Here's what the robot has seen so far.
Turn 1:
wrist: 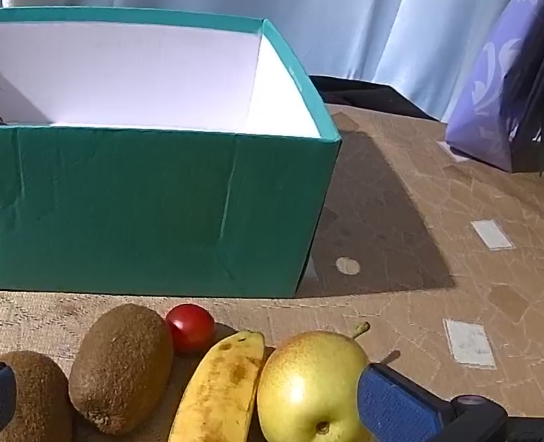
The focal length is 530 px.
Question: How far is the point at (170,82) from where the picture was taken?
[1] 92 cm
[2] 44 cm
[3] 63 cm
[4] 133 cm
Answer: [2] 44 cm

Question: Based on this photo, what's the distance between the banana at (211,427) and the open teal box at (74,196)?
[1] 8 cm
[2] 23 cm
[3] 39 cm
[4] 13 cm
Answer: [4] 13 cm

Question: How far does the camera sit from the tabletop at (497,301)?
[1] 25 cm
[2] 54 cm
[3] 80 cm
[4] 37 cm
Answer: [4] 37 cm

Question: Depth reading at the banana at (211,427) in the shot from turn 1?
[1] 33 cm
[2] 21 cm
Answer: [2] 21 cm

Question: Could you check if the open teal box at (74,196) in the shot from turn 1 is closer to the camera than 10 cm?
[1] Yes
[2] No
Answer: [2] No

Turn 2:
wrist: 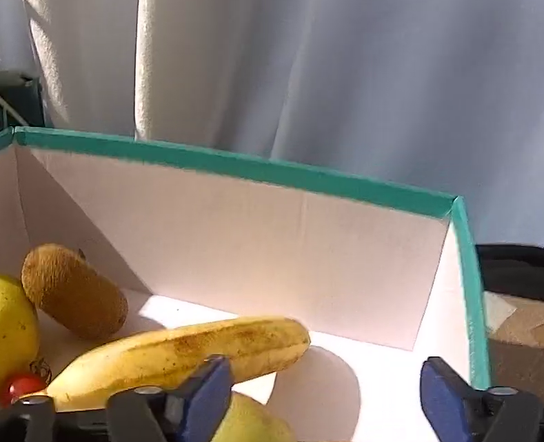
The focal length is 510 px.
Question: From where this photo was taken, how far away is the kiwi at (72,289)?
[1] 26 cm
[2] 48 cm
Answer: [1] 26 cm

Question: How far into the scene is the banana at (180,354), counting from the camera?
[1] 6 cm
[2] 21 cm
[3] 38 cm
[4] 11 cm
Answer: [2] 21 cm

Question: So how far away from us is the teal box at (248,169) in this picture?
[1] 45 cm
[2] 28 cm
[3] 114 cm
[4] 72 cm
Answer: [2] 28 cm

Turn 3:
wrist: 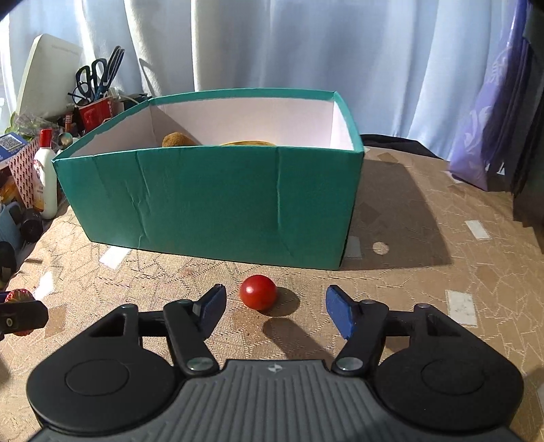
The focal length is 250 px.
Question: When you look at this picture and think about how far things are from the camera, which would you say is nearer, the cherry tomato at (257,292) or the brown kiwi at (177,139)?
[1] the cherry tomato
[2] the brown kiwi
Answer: [1] the cherry tomato

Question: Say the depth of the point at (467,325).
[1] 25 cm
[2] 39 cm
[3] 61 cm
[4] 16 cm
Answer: [4] 16 cm

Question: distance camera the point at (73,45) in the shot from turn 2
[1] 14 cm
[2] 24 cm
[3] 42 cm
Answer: [3] 42 cm

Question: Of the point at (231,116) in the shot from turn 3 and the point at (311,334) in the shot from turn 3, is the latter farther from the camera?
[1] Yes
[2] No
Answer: [2] No

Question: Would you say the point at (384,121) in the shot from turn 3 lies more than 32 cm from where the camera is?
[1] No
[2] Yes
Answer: [2] Yes

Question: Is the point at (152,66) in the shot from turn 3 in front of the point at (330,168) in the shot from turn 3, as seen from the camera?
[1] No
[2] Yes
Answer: [1] No

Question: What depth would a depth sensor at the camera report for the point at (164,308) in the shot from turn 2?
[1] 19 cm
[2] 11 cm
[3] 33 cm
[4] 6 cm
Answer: [3] 33 cm

